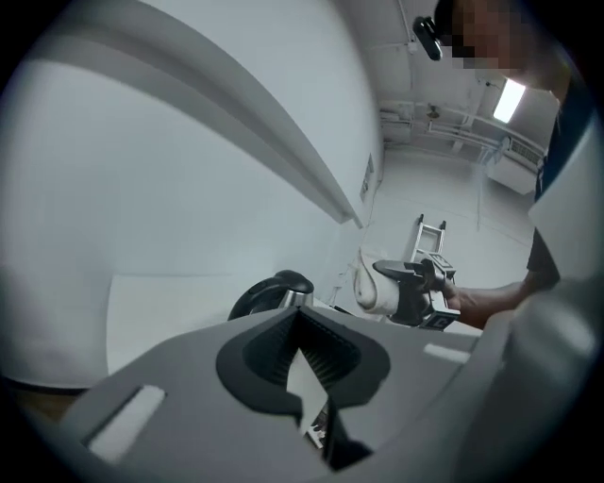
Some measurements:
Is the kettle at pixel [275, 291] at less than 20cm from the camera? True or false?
false
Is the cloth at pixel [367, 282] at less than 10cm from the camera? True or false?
false
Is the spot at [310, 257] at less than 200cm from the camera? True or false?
true
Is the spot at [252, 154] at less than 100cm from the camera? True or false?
true
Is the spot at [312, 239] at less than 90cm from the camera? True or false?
false
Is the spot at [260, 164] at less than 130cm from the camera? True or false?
true
